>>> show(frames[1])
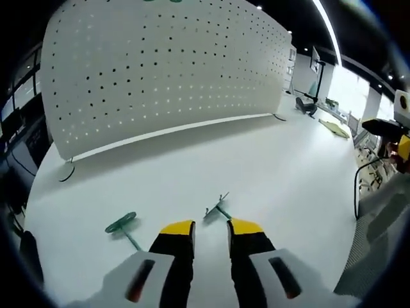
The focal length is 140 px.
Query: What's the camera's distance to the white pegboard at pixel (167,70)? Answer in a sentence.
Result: It's roughly 209 mm from the lens.
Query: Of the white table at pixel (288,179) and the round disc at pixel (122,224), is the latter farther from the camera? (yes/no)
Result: No
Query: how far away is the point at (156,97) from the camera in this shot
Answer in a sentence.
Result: It's roughly 231 mm from the lens.
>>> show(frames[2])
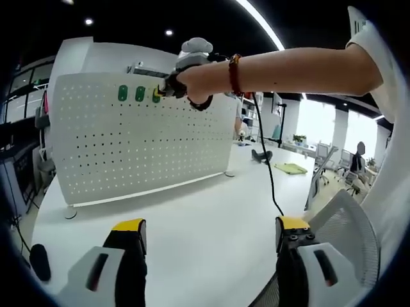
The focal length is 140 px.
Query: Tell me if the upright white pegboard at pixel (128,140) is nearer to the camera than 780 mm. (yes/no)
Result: Yes
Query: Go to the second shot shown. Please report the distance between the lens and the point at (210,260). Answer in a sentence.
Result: The camera is 212 mm from the point at (210,260).
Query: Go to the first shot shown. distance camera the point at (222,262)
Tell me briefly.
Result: Close to 106 mm.
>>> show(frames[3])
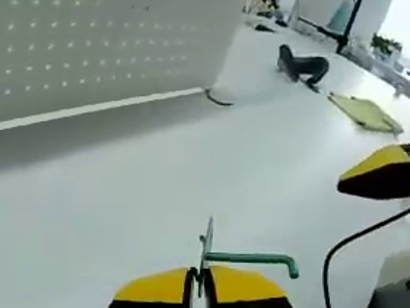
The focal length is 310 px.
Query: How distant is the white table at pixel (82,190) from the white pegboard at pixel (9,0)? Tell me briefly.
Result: About 206 mm apart.
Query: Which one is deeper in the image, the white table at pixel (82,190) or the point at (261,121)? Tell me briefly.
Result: The point at (261,121).
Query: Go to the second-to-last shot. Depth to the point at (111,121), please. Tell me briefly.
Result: Looks like 280 mm.
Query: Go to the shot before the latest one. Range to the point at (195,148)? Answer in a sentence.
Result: Its depth is about 513 mm.
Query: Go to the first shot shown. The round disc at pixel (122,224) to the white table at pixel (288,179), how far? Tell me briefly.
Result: About 256 mm, straight-line.
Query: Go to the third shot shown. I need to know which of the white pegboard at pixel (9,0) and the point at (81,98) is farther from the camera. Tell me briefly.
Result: the point at (81,98)
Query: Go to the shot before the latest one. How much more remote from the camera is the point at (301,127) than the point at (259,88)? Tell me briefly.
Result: 4260 mm farther.
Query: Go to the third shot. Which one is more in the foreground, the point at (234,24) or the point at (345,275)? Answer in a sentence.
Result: That's the point at (345,275).
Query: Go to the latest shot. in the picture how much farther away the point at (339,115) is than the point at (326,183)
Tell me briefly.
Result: Looks like 290 mm.
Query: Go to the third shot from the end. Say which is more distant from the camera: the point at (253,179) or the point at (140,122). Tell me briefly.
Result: the point at (140,122)
